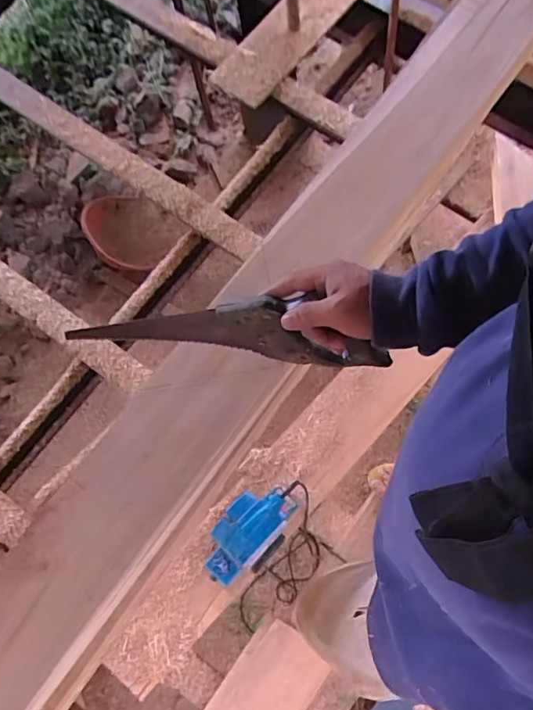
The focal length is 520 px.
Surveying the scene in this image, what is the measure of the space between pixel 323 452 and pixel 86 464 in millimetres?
779

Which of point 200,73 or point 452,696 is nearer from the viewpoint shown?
point 452,696

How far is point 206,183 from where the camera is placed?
2.612m

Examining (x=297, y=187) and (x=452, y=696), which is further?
(x=297, y=187)

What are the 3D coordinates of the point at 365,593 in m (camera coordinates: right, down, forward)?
(0.115, 0.279, 0.563)

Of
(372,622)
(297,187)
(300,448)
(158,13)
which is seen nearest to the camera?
(372,622)

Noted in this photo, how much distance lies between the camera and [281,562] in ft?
6.434

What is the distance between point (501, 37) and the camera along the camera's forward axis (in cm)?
79.6

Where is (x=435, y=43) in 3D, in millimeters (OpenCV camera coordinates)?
(242, -434, 787)

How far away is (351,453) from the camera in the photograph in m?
1.281

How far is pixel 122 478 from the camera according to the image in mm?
593

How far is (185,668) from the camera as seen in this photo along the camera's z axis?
43.95 inches

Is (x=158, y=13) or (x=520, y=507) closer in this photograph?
(x=520, y=507)

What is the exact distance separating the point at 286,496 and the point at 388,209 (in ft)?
2.419

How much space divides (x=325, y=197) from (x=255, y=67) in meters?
1.157

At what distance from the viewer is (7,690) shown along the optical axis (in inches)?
20.79

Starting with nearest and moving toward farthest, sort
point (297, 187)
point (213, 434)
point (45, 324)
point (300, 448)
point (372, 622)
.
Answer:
point (372, 622) < point (213, 434) < point (300, 448) < point (45, 324) < point (297, 187)

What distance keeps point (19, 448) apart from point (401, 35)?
1.663m

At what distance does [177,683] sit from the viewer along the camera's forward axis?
1.123m

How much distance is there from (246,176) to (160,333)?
1163mm

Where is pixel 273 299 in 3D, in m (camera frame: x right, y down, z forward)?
(0.008, -0.050, 0.513)

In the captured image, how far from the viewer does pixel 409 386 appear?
4.268 ft

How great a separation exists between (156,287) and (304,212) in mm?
964
